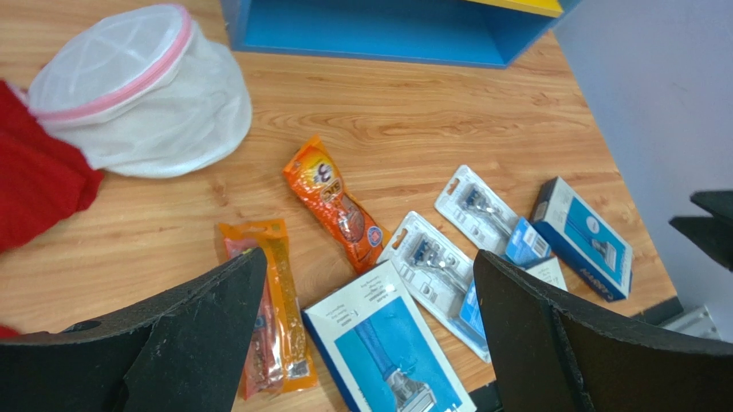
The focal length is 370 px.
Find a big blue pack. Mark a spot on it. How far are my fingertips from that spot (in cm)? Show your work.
Where the fingertips would meet: at (369, 257), depth ≈ 14.9 cm
Big blue pack: at (588, 245), depth ≈ 58.4 cm
Forward = object depth - fingertip depth = 58.4 - 14.9 = 43.5 cm
Right of the fingertips ≈ 34.4 cm
Down from the fingertips ≈ 3.7 cm
Total distance = √(forward² + right² + down²) = √(43.5² + 34.4² + 3.7²) = 55.6 cm
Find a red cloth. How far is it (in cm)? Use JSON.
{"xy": [49, 181], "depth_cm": 31.8}
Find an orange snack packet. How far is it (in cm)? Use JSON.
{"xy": [311, 172], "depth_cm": 40.9}
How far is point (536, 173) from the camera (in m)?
0.647
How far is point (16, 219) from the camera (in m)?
0.290
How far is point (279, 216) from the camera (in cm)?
42.1
